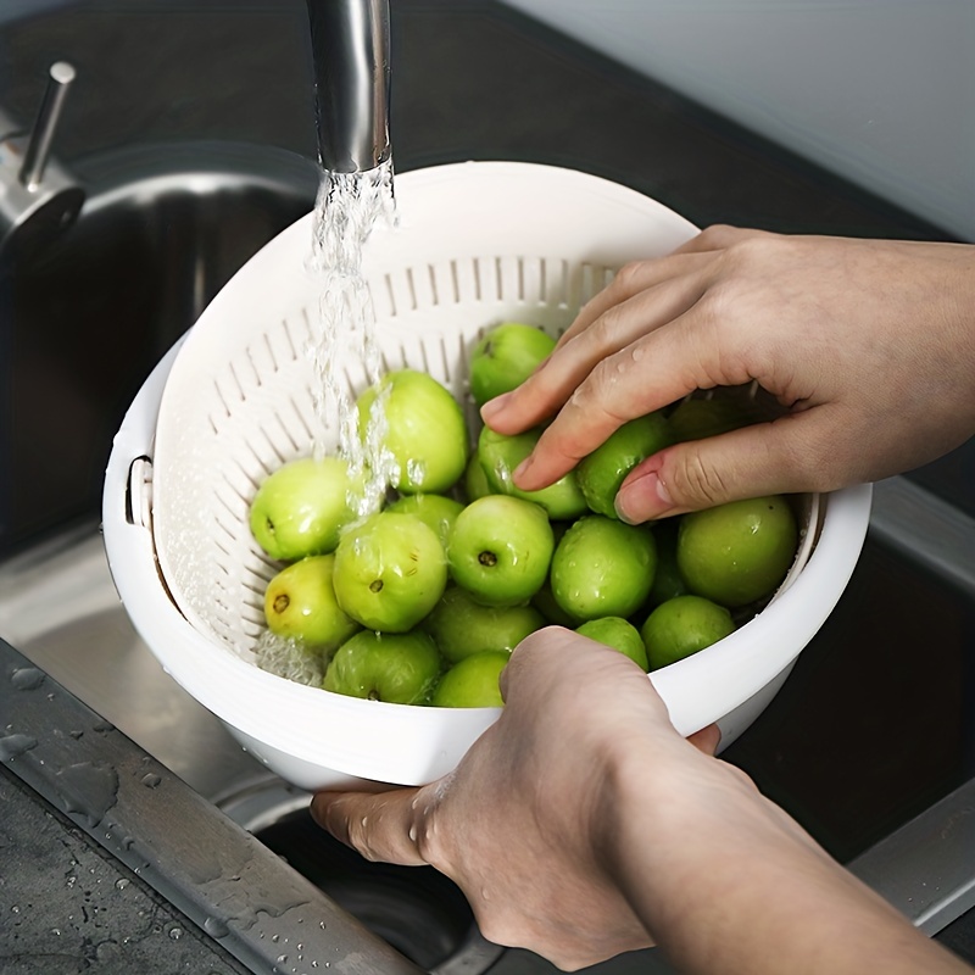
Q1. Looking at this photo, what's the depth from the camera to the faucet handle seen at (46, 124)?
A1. I'd estimate 0.696 meters.

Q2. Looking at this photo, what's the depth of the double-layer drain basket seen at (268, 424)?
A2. I'd estimate 0.608 meters.

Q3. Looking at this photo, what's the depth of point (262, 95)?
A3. I'd estimate 0.731 meters.

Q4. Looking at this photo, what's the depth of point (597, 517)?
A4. I'd estimate 0.566 meters.

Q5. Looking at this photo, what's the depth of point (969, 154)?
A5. I'd estimate 0.680 meters.

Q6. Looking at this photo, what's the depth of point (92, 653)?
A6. I'd estimate 0.665 meters.

